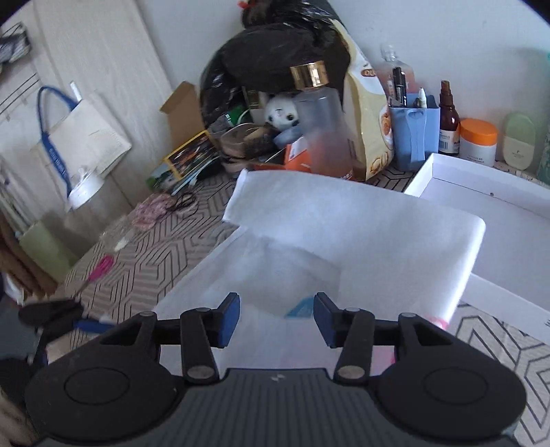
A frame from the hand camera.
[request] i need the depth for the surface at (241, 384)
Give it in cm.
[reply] 5.2 centimetres.
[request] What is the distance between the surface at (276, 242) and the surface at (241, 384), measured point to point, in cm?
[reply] 24.6 centimetres.
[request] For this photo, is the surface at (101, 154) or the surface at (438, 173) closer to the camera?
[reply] The surface at (438, 173).
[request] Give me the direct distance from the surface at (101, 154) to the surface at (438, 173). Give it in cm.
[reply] 90.5 centimetres.
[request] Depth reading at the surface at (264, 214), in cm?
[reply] 29.2 centimetres.
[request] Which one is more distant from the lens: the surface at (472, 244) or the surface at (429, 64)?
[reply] The surface at (429, 64).
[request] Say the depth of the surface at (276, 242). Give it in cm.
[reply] 29.6 centimetres.
